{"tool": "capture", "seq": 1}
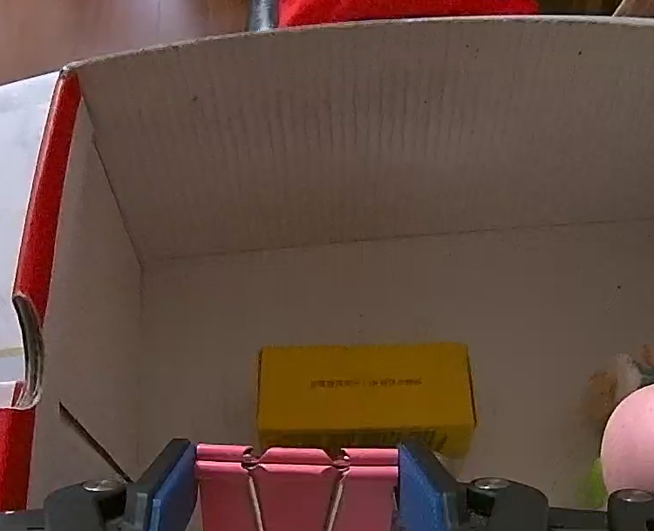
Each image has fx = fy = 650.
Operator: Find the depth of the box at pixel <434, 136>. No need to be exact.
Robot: Roughly 9 inches.
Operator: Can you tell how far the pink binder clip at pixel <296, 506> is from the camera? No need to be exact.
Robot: Roughly 5 inches.
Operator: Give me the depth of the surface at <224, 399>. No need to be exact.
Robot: Roughly 9 inches.
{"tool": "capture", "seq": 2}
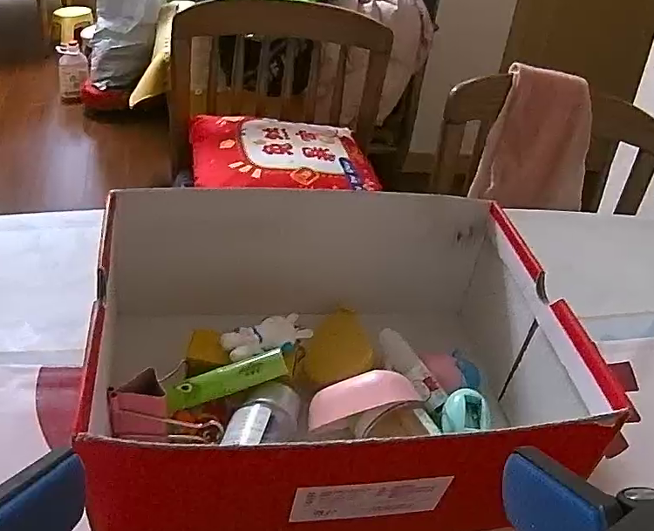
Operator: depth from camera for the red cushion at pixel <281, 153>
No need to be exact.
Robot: Roughly 45 inches.
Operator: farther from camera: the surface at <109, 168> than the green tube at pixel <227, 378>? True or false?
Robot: True.
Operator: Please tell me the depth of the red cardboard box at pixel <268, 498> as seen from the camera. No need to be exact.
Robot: Roughly 11 inches.
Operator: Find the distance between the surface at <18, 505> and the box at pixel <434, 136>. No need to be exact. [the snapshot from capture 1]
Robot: Roughly 7 inches.
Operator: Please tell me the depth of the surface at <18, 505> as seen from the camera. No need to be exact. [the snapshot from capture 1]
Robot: Roughly 5 inches.
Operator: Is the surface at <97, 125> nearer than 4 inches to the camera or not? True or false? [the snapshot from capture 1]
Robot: False.
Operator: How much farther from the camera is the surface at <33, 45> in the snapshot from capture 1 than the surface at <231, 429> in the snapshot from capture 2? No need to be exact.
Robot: 50 inches.
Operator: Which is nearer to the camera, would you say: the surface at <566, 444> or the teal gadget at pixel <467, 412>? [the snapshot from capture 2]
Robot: The surface at <566, 444>.
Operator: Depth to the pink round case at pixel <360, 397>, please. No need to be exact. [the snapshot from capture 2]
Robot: Roughly 15 inches.
